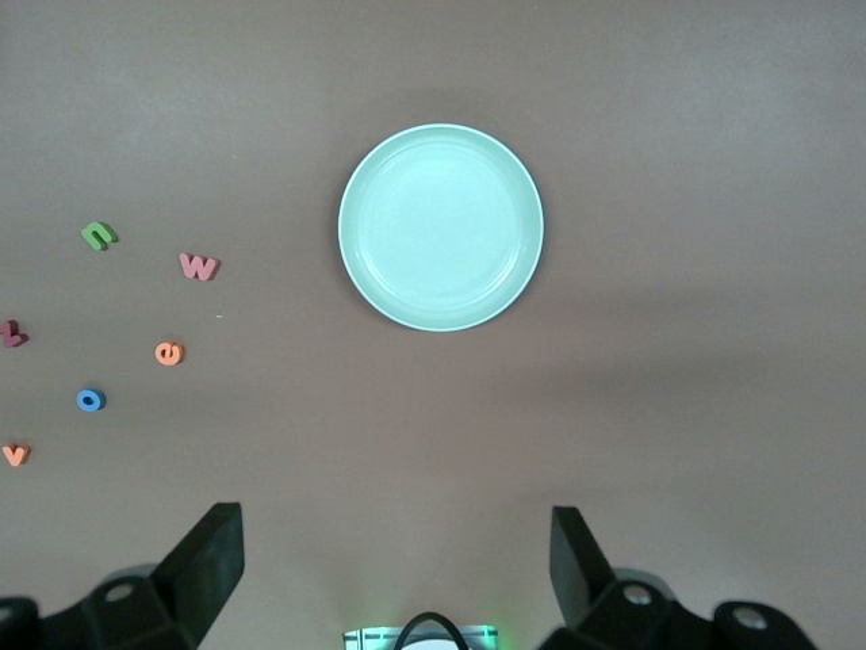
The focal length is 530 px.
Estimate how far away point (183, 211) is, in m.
0.521
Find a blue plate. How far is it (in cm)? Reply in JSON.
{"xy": [440, 209], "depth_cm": 52.0}
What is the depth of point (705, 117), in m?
0.505
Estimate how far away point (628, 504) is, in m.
0.621
